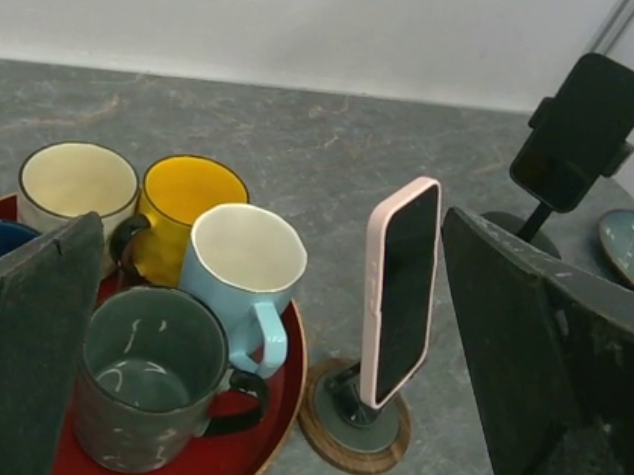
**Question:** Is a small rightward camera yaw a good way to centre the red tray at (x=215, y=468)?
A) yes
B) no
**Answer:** B)

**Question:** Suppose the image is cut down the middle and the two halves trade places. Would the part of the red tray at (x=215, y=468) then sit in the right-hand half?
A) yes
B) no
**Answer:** A)

